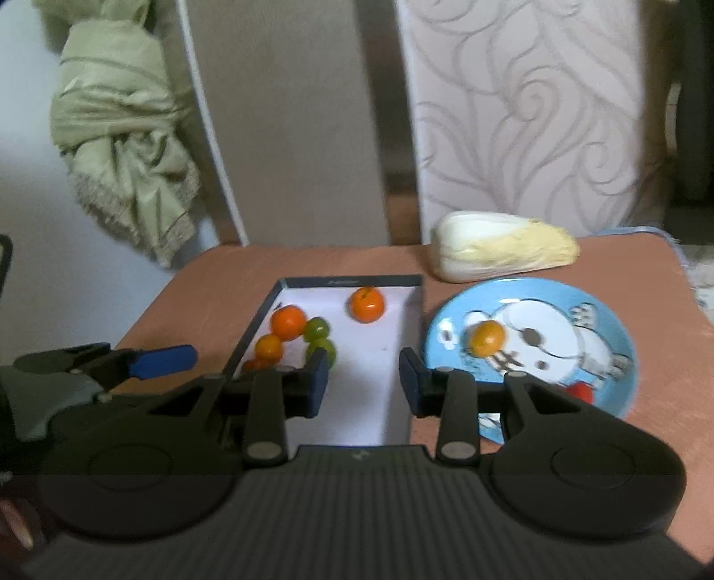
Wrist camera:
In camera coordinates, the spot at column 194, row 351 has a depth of 213 millimeters.
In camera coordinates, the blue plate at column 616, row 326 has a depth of 249 millimeters.
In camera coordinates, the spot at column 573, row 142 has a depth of 433 millimeters.
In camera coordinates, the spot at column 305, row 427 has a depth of 259 millimeters.
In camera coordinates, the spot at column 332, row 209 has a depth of 529 millimeters.
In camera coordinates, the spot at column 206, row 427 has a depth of 62 millimeters.
